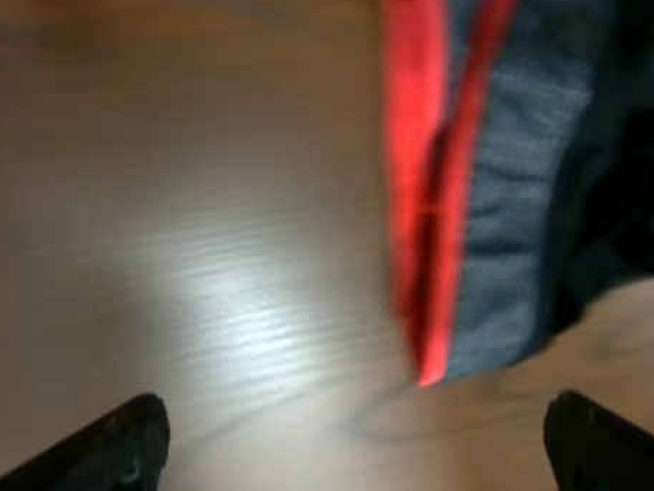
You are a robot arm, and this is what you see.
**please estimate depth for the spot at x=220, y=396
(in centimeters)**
24.3 centimeters.

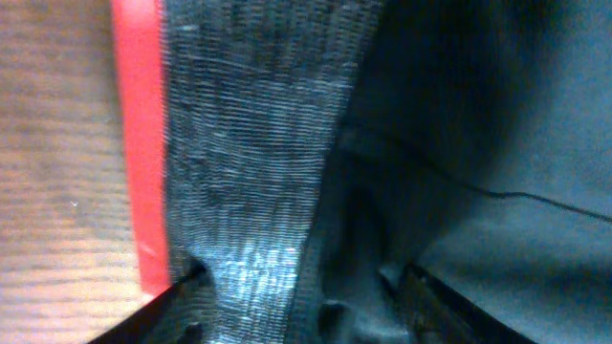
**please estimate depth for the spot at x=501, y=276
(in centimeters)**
11.0 centimeters.

